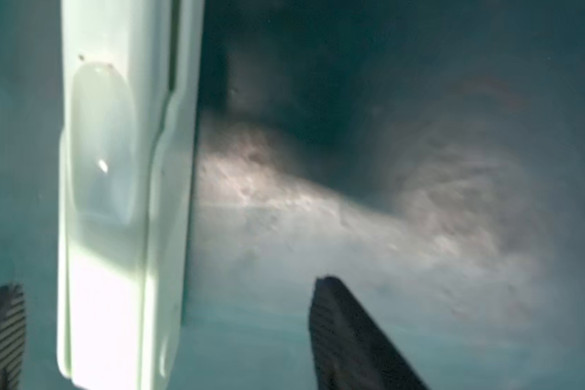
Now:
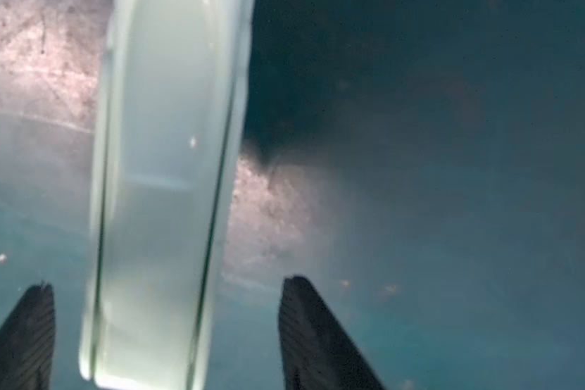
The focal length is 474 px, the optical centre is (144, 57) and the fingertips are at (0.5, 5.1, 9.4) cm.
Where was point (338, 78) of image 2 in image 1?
[369, 105]
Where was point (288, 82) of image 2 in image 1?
[325, 121]
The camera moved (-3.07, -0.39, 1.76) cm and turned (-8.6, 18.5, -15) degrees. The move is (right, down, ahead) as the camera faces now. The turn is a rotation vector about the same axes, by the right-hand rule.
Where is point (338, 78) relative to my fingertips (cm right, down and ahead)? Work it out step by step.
In image 1: (369, 105)
Lens distortion: small
Without the rotation = (369, 105) rotated by (8.6, -18.5, 15) degrees = (192, 65)
Parallax in x = 192 - 338 = -146 px
Pixels from centre = 192 - 144 = 48 px
Depth = (focal length · move right - pixels from centre · move ahead) / parallax = (474 · (-3.07) - 48 · 1.76) / (-146) = (-1455.18 - 84.48) / (-146) = -1539.66 / (-146) = 10.5 cm
Right of the camera = (x - centre x) · depth / focal length = (338 - 144) · 10.5 / 474 = 4.3 cm
Down from the camera = (y - centre y) · depth / focal length = (78 - 57) · 10.5 / 474 = 0.5 cm
Offset = (right, down, depth) - fingertips = (4.3, 0.5, 10.5) - (0.5, 5.1, 9.4) = (3.8, -4.6, 1.1) cm
Would the fingertips close on that exact spot? no
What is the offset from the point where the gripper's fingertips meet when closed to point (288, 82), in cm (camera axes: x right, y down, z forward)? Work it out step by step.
In image 1: (325, 121)
Lens distortion: small
Without the rotation = (325, 121) rotated by (8.6, -18.5, 15) degrees = (152, 70)
Parallax in x = 152 - 288 = -136 px
Pixels from centre = 152 - 144 = 8 px
Depth = (focal length · move right - pixels from centre · move ahead) / parallax = (474 · (-3.07) - 8 · 1.76) / (-136) = (-1455.18 - 14.08) / (-136) = -1469.26 / (-136) = 10.8 cm
Right of the camera = (x - centre x) · depth / focal length = (288 - 144) · 10.8 / 474 = 3.3 cm
Down from the camera = (y - centre y) · depth / focal length = (82 - 57) · 10.8 / 474 = 0.6 cm
Offset = (right, down, depth) - fingertips = (3.3, 0.6, 10.8) - (0.5, 5.1, 9.4) = (2.8, -4.5, 1.4) cm
Would the fingertips close on that exact spot? no
